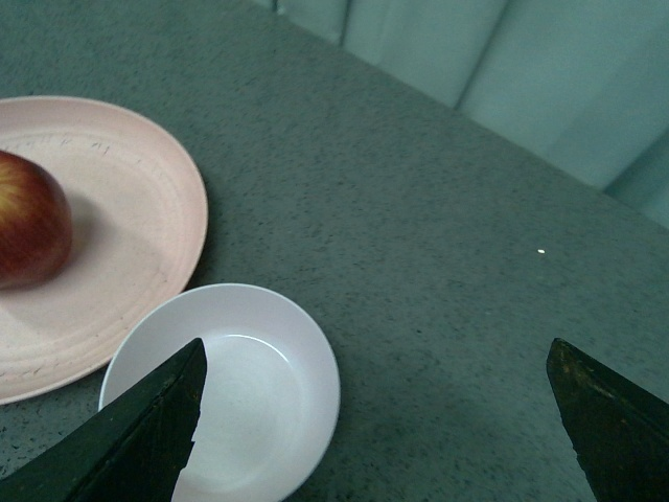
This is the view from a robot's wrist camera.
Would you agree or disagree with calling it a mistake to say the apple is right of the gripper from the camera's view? Agree
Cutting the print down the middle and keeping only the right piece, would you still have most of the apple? No
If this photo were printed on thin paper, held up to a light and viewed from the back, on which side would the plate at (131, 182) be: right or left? Right
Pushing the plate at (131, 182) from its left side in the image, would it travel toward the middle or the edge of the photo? The middle
